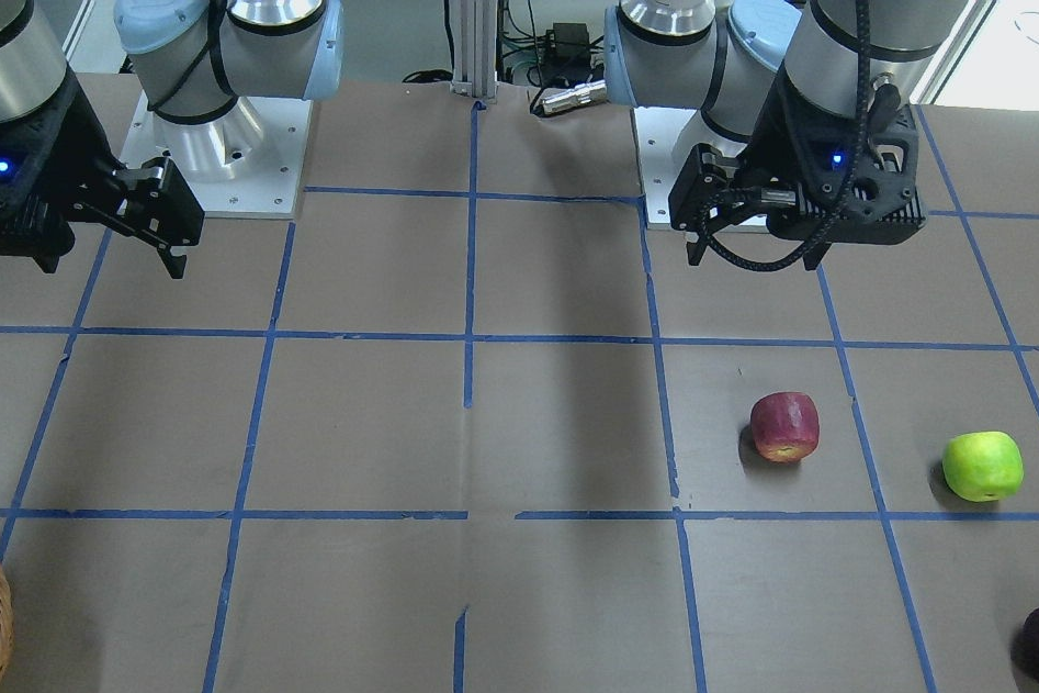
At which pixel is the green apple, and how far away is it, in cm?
(978, 466), 84.0 cm
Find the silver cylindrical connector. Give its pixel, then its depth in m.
(579, 94), 1.175 m
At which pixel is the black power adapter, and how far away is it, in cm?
(566, 62), 222.4 cm
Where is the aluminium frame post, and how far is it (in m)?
(473, 66), 1.149 m
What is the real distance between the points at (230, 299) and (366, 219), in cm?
21.2
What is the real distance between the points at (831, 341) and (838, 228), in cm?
62.1
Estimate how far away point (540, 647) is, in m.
0.79
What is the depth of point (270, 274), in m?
1.01
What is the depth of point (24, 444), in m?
0.87
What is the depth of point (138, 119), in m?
1.12
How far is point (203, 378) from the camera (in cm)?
92.5
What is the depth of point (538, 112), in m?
1.17
